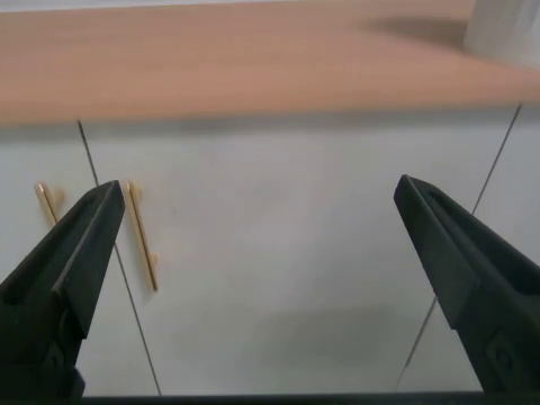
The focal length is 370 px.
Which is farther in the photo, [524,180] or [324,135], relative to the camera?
[524,180]

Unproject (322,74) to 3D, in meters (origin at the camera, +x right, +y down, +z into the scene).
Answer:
(0.046, -0.114, 0.335)

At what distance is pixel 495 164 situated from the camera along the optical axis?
39.7 centimetres

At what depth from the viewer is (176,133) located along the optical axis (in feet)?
1.048

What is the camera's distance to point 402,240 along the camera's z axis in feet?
1.458

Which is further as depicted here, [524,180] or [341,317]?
[341,317]

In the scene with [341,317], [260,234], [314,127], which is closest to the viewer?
[314,127]

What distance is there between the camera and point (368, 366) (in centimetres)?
63.2

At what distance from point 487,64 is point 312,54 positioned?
16.8 centimetres

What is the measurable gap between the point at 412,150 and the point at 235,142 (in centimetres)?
17.1

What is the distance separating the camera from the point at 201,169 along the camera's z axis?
34.7cm

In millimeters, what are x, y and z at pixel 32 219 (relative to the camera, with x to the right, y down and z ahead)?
(-245, 18, 354)

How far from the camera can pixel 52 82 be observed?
12.22 inches

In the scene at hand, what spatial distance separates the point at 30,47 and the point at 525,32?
21.05 inches

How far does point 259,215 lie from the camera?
0.392 metres

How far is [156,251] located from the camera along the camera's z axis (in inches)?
15.97

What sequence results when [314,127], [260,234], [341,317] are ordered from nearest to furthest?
[314,127] → [260,234] → [341,317]

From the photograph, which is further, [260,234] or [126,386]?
[126,386]

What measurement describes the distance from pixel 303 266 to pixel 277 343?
174mm

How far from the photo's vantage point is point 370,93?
12.56 inches

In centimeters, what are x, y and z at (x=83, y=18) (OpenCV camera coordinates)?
(-33.4, -33.1, 62.8)

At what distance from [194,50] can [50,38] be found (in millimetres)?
226

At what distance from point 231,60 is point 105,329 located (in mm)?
387
